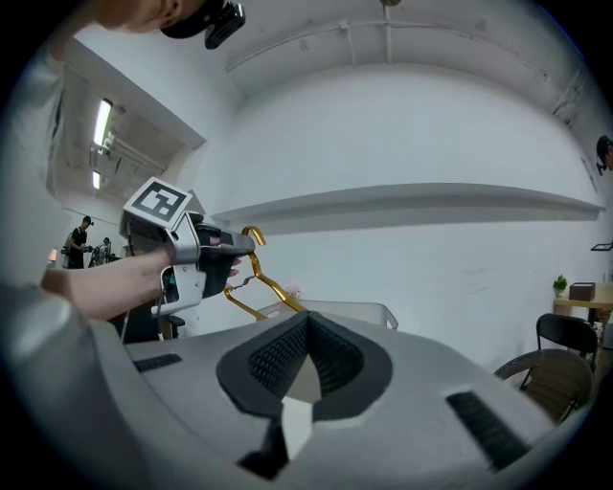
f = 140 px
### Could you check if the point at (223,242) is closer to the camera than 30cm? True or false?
true

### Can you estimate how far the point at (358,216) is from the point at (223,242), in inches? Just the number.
28.0

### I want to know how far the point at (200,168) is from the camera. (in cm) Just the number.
84.3

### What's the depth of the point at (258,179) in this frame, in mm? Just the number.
837

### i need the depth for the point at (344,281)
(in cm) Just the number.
71.1

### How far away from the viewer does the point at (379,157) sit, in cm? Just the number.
61.6

